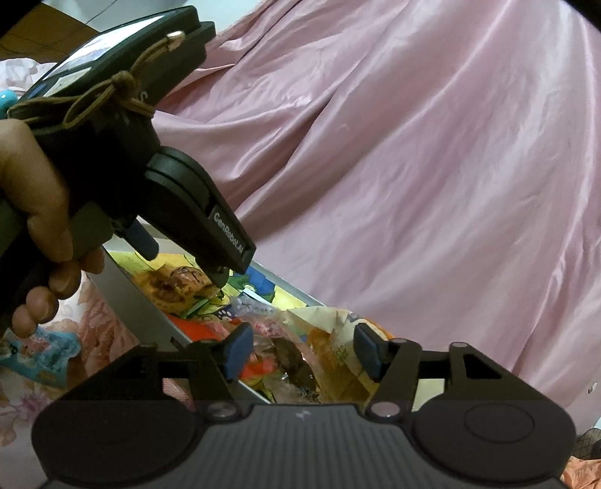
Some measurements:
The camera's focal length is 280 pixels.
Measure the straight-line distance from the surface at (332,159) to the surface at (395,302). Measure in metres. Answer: approximately 0.259 metres
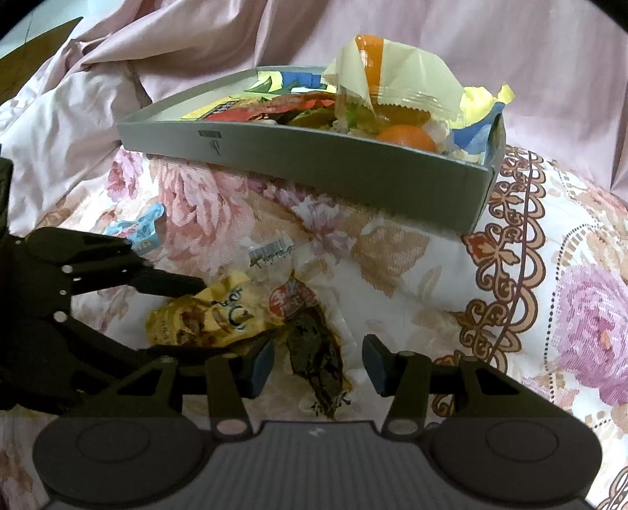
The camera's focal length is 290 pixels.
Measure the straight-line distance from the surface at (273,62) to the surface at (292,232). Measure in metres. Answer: approximately 0.371 metres
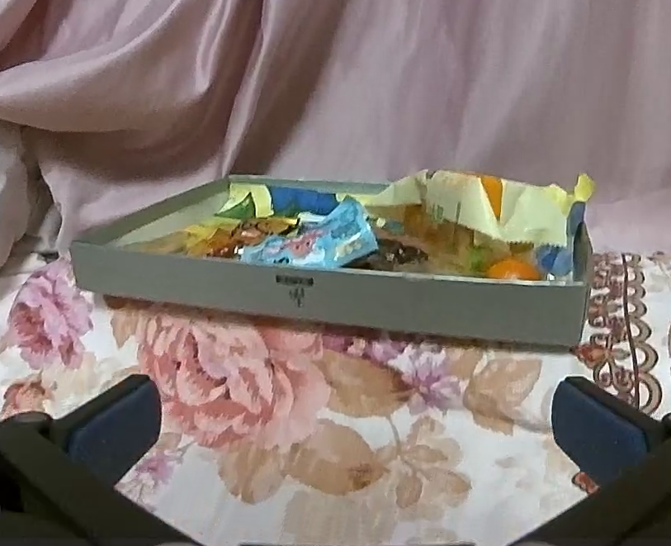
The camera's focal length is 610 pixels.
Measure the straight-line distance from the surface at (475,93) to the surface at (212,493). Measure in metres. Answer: approximately 0.467 metres
